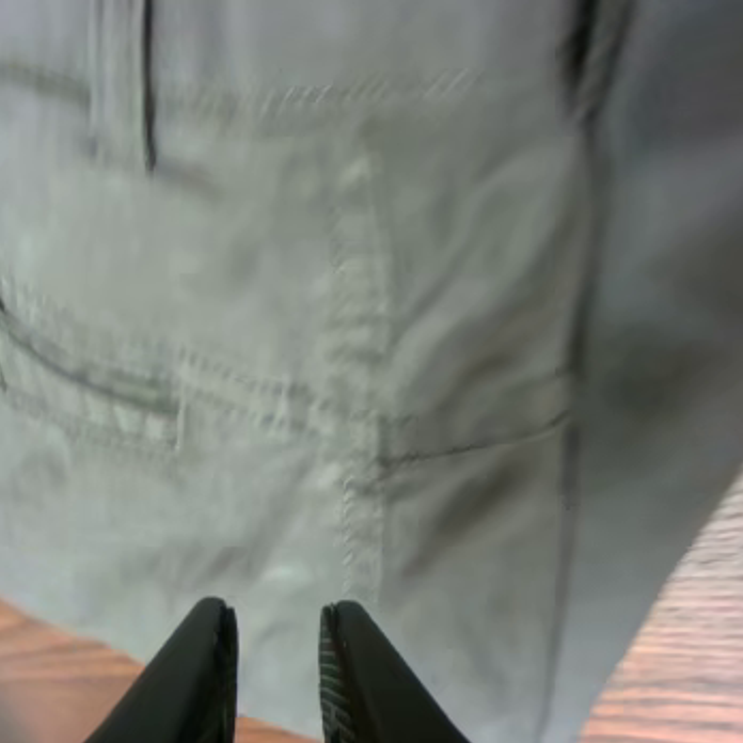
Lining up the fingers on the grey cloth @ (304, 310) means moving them 1 cm right and 2 cm up.
